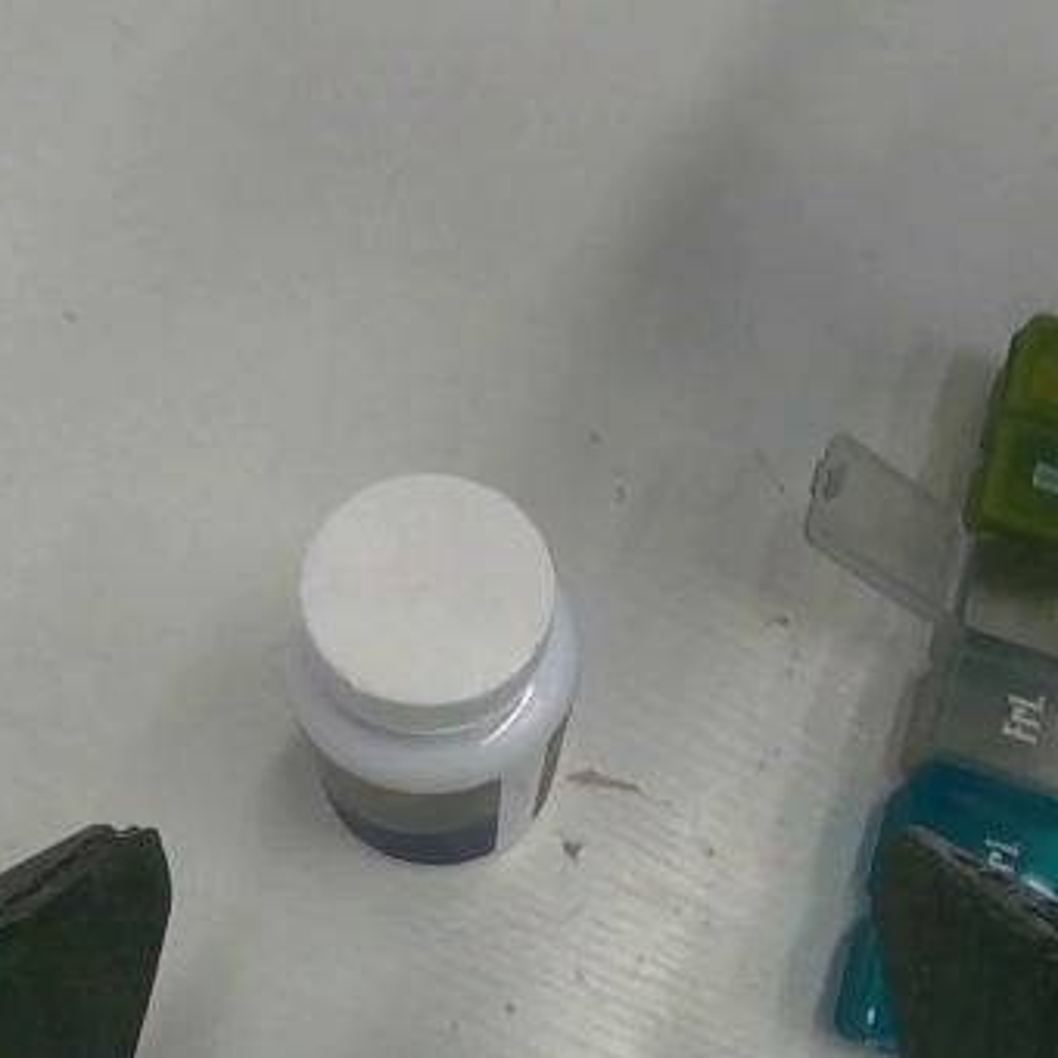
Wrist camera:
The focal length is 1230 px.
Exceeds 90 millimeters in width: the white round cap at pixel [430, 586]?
no
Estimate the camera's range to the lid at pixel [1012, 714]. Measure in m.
0.249 meters
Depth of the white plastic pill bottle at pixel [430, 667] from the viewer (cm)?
18.0 centimeters
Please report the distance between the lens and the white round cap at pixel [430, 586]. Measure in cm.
18.4 centimeters
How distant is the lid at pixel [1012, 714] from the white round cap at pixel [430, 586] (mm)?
133 millimeters
